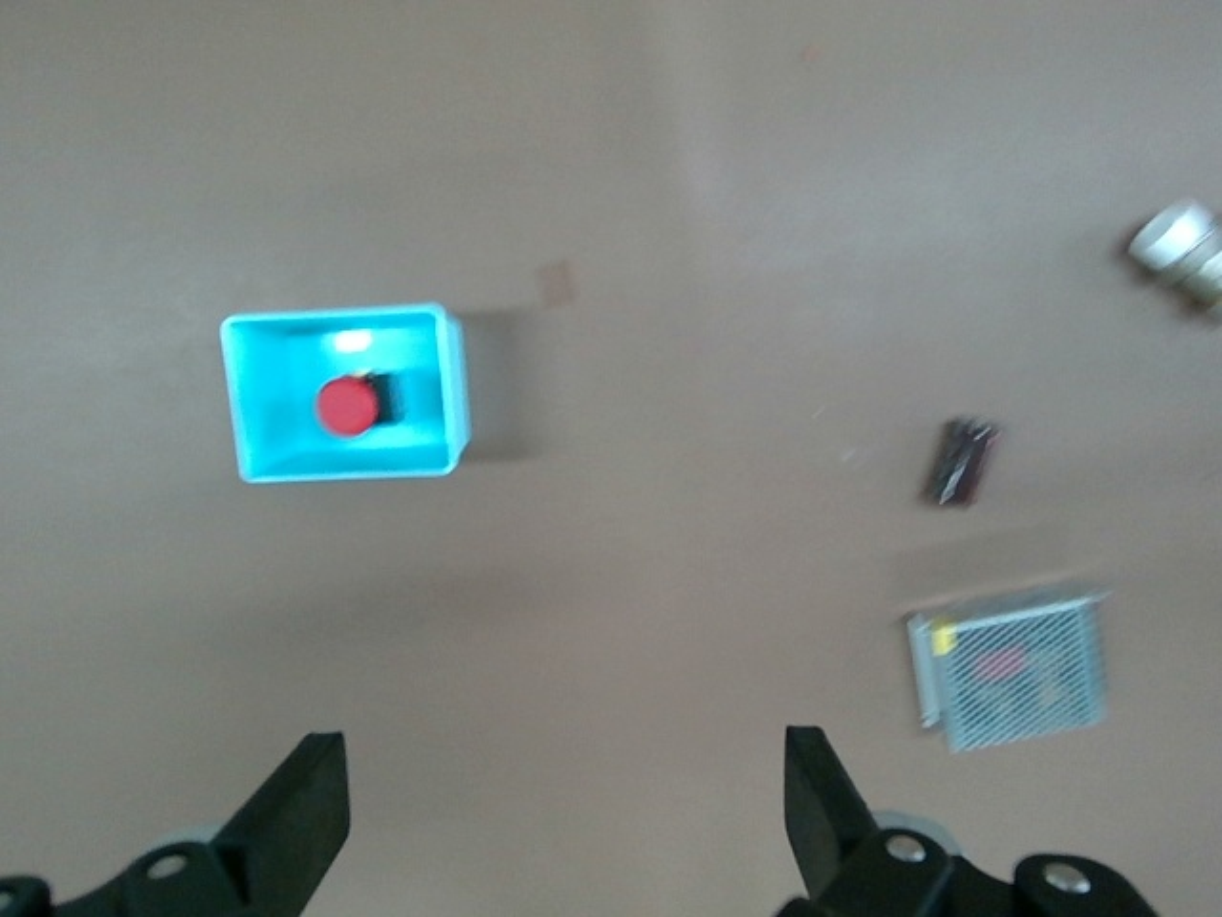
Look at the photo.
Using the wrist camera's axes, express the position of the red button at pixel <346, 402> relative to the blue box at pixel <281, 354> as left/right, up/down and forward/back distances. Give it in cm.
7.4 cm right, 4.1 cm down, 6.9 cm back.
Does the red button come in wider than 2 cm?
Yes.
